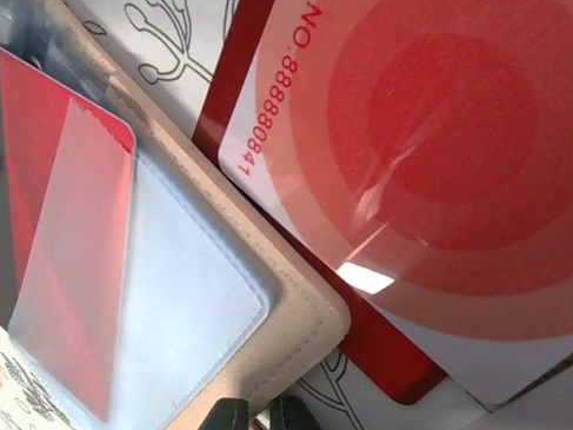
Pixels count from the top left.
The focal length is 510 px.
Q1. Let me know the depth of the spot at (171,253).
A1. 9.1 cm, roughly.

Q2. Estimate the real-world distance between the spot at (522,137) and the spot at (171,253).
A2. Straight line: 6.0 cm.

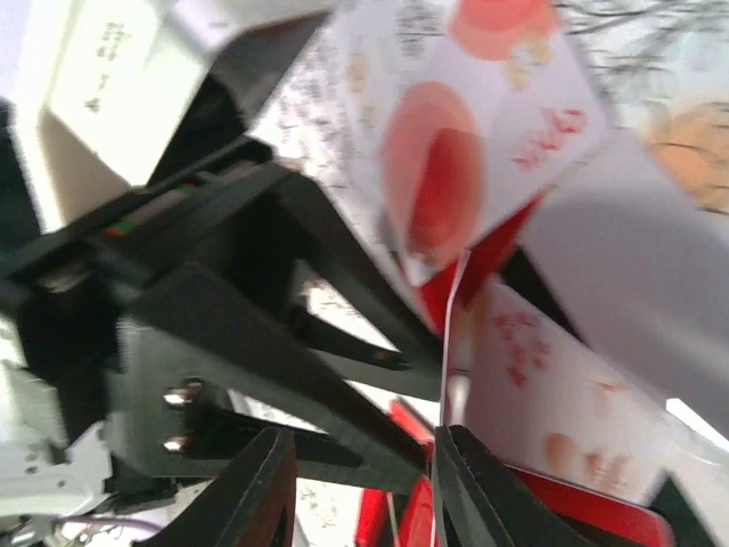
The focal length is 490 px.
Q3. Let me know the depth of the spot at (549,40).
A3. 10.3 cm, roughly.

Q4. Estimate the real-world distance between the spot at (125,495) and the spot at (621,120).
A4. Straight line: 50.4 cm.

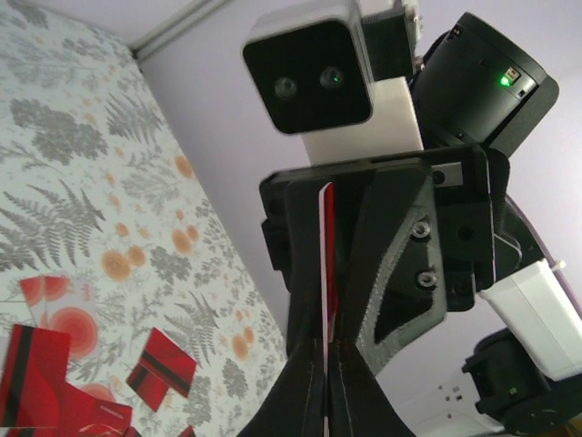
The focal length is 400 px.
Q5. Let me know the depth of the spot at (336,167).
A5. 16.5 cm, roughly.

Q6. Estimate the real-world distance between the spot at (29,188) and the spot at (37,199).
A6. Straight line: 1.5 cm.

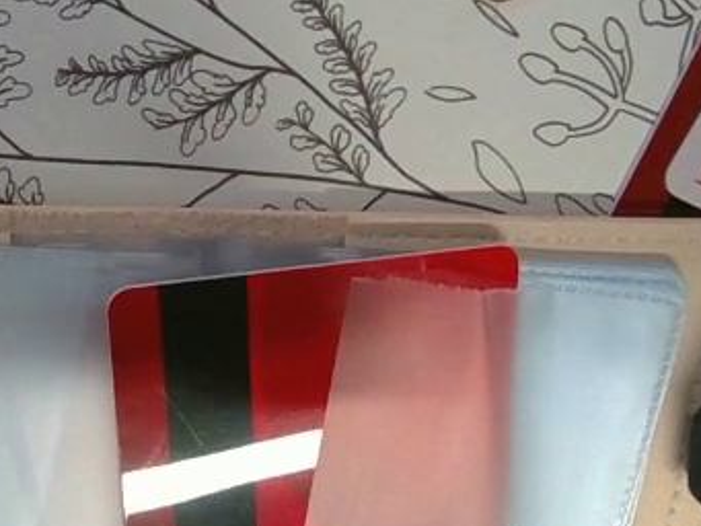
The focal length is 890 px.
Q7. Let me know the depth of the spot at (595,492).
A7. 14.5 cm, roughly.

Q8. Estimate the real-world distance between the spot at (595,492) and the spot at (582,264).
A8. Straight line: 3.8 cm.

